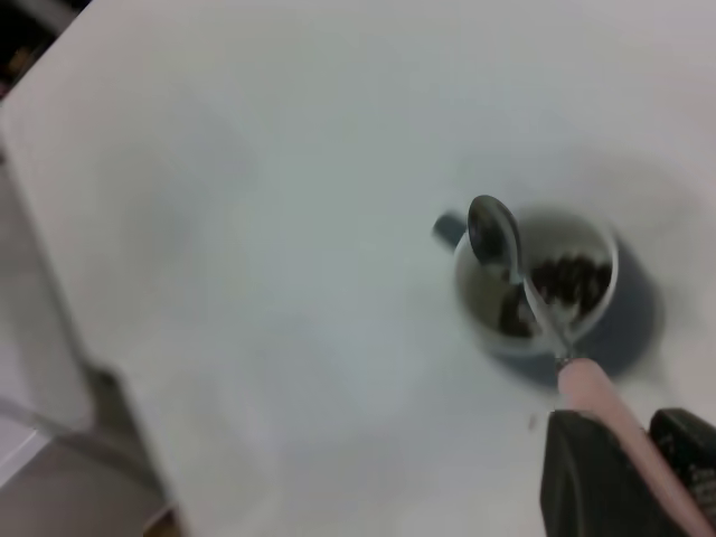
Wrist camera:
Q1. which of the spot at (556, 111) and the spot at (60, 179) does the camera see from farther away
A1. the spot at (60, 179)

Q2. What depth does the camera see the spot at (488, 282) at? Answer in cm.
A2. 32.8 cm

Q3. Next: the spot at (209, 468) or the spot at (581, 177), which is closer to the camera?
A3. the spot at (581, 177)

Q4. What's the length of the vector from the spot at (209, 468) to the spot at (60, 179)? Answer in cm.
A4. 35.5 cm

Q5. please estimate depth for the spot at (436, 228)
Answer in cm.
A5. 44.4 cm

